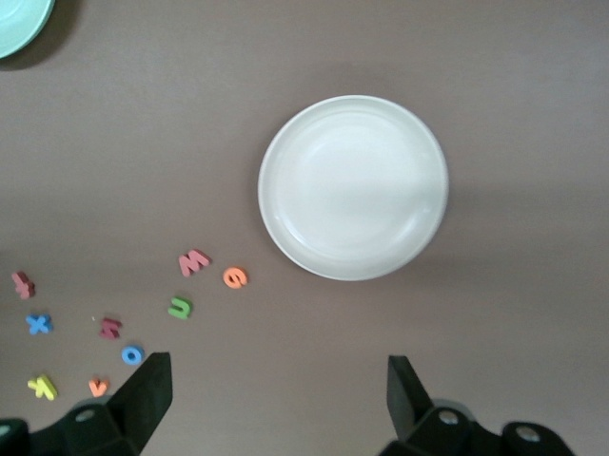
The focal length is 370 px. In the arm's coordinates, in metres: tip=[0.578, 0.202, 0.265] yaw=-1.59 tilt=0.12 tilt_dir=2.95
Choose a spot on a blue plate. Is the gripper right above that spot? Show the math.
Blue plate: pixel (24, 18)
Going straight down, the gripper lands at: (299, 227)
Offset right in the image ~ -0.270 m
Offset up in the image ~ 0.218 m
Image right, in the arm's axes = (cos(yaw), sin(yaw)) = (cos(-1.59), sin(-1.59)) = (-0.019, -1.000)
Image up, in the arm's axes = (-sin(yaw), cos(yaw)) = (1.000, -0.019)
Move = offset right * image right + offset up * image up = -0.270 * (-0.019, -1.000) + 0.218 * (1.000, -0.019) = (0.223, 0.266) m
Goal = tip + move = (0.578, 0.202) + (0.223, 0.266) = (0.801, 0.468) m
Distance to move = sqrt(0.223**2 + 0.266**2) = 0.347 m
Lined up (within 0.02 m)? 0.347 >= 0.02, so no
